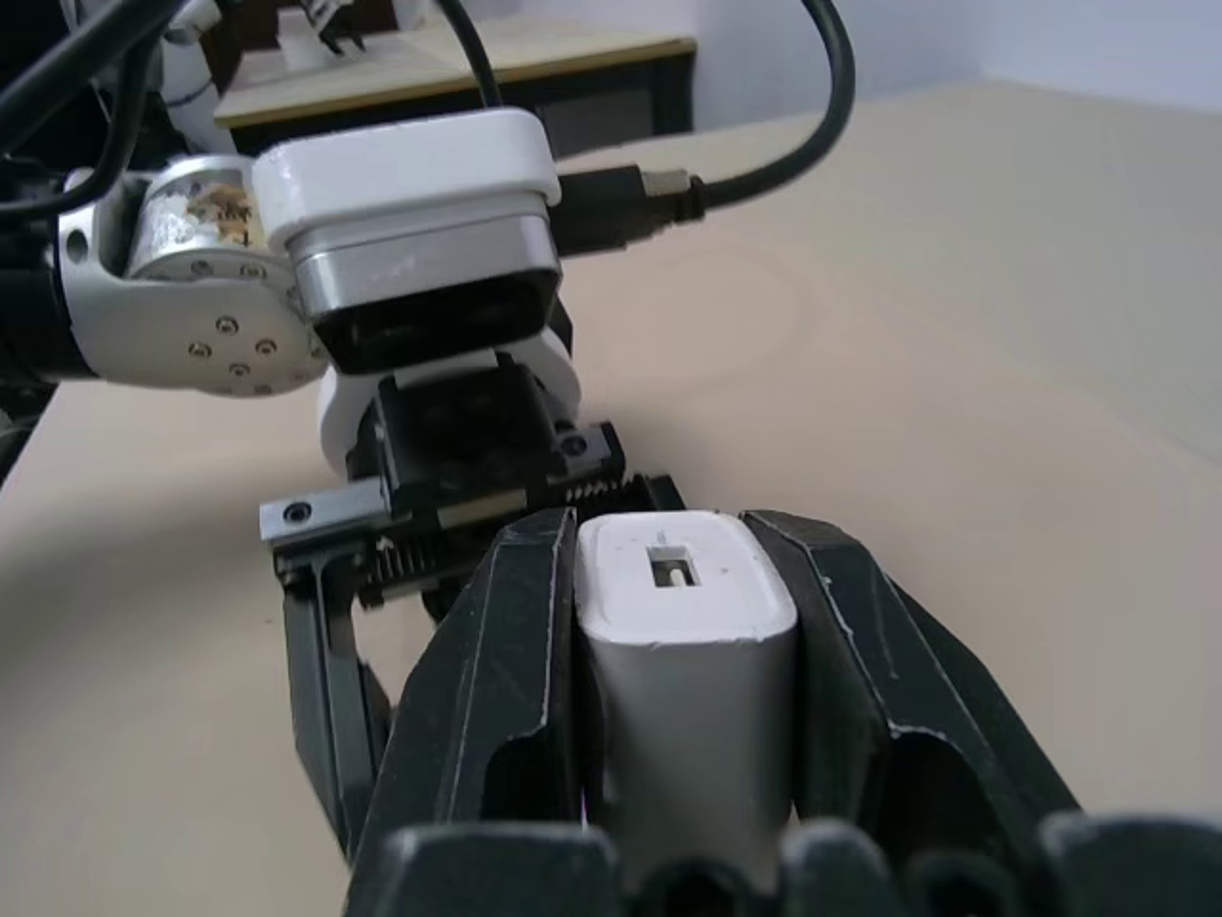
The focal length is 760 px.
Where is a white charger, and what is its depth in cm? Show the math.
Location: (686, 658)
Endpoints: (599, 700), (792, 695)
Size in the image = sqrt((792 - 599)^2 + (700 - 695)^2) = 193 px
Real size ≈ 1.8 cm
Depth = focal length * real size / size in the image = 760 * 1.8 / 193 = 7.1 cm
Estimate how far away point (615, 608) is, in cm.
7.5
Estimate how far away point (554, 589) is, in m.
0.07
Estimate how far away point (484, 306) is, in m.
0.13
